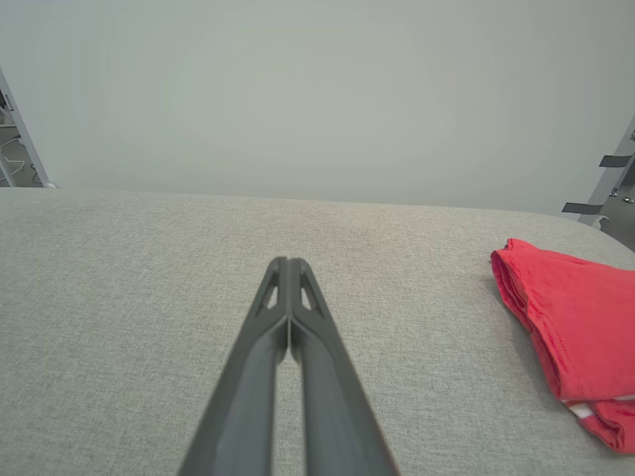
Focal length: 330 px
front-most of the spot at (x=398, y=68), the spot at (x=194, y=414): The spot at (x=194, y=414)
front-most of the spot at (x=329, y=219), the spot at (x=8, y=141): The spot at (x=329, y=219)
front-most of the spot at (x=346, y=208), the spot at (x=26, y=360): The spot at (x=26, y=360)
distance camera to the spot at (x=196, y=258): 32.0 cm
